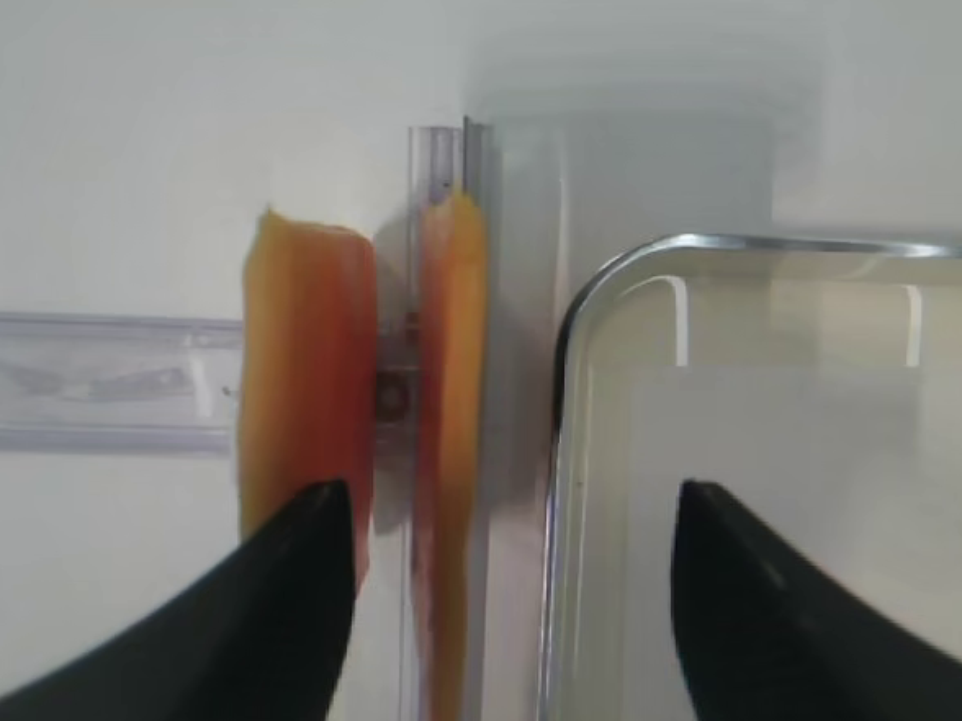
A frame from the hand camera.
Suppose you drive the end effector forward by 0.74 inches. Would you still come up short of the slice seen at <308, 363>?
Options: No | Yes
No
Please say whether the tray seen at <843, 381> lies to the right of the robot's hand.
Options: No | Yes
Yes
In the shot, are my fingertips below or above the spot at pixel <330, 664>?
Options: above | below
above
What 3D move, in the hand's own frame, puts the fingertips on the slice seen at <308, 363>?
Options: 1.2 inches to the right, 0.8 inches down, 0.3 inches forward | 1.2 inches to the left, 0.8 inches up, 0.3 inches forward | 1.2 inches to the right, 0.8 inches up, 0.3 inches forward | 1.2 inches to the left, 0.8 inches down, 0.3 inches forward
1.2 inches to the left, 0.8 inches up, 0.3 inches forward
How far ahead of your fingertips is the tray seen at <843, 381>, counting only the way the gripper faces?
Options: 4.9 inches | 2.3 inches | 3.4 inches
3.4 inches
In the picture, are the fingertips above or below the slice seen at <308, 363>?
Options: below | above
below
